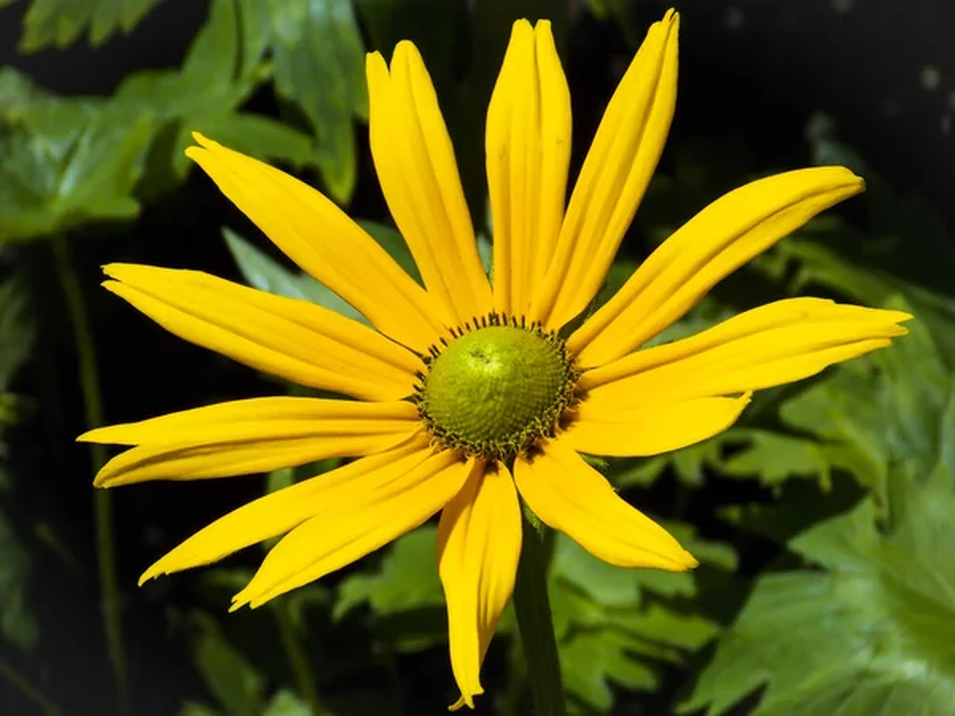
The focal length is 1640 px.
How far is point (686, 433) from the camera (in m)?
0.186
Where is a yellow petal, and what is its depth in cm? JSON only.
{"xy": [250, 436], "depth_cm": 20.1}
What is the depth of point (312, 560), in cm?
18.8
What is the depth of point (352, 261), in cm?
21.3
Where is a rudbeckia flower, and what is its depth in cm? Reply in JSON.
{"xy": [476, 342], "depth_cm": 21.2}
